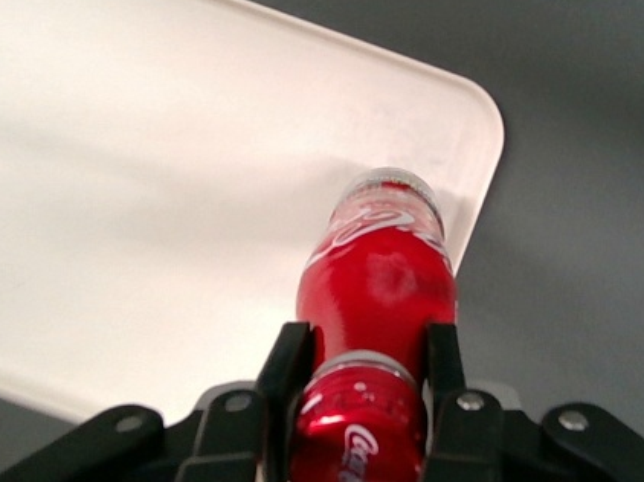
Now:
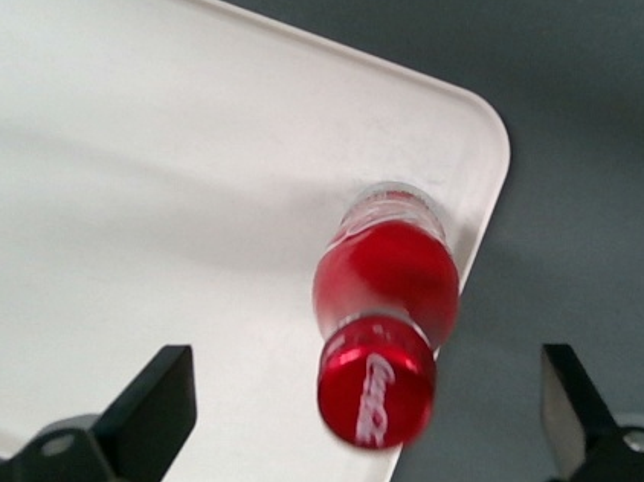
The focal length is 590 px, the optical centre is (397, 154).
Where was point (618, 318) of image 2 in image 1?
[607, 287]
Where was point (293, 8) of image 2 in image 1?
[305, 4]
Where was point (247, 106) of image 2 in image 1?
[264, 93]
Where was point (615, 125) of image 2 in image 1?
[603, 109]
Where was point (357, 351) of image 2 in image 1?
moved
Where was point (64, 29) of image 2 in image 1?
[97, 25]
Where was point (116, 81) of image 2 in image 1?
[144, 72]
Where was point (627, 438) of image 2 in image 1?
on the gripper
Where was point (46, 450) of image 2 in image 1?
on the gripper
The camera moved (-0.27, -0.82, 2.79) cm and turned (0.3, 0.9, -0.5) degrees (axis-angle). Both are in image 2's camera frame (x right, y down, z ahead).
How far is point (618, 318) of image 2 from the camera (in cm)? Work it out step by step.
Same point in image 1: (607, 287)
Lens distortion: small
With the camera's turn undone = (607, 287) rotated by (-0.3, -0.9, 0.5) degrees = (596, 291)
Disparity in y = 291 − 318 = -27 px
Pixels from centre = 291 − 154 = 137 px
Depth = (focal length × move down − pixels from centre × move ahead) ÷ disparity = (590 × (-0.82) − 137 × 2.79) ÷ (-27) = (-483.8 − 382.23) ÷ (-27) = -866.03 ÷ (-27) = 32.1 cm
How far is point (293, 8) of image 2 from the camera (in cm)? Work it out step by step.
Same point in image 1: (305, 4)
Lens distortion: small
With the camera's turn undone = (305, 4) rotated by (-0.3, -0.9, 0.5) degrees = (297, 6)
Disparity in x = 297 − 293 = 4 px, too small to triangulate
Estimated depth ≈ 30.8 cm
